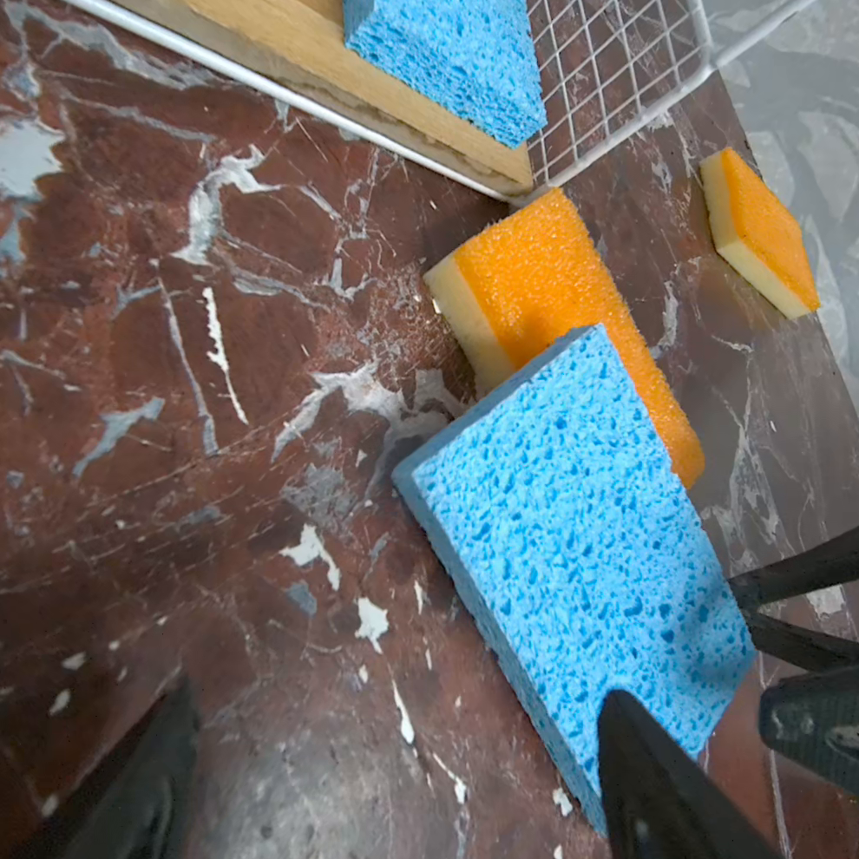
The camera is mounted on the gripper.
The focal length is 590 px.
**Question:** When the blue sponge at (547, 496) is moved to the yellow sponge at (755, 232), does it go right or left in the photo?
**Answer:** right

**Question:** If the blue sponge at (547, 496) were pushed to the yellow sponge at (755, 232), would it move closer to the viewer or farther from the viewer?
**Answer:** farther

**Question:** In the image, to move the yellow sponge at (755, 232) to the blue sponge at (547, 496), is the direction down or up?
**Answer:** down

